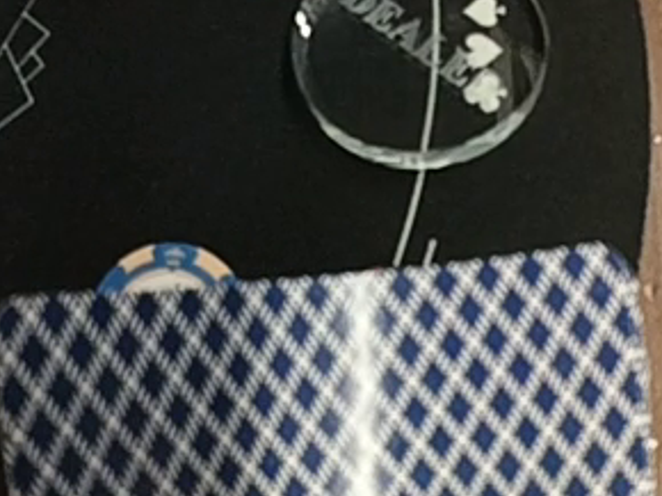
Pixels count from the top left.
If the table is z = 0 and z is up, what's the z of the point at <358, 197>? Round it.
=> 0 inches.
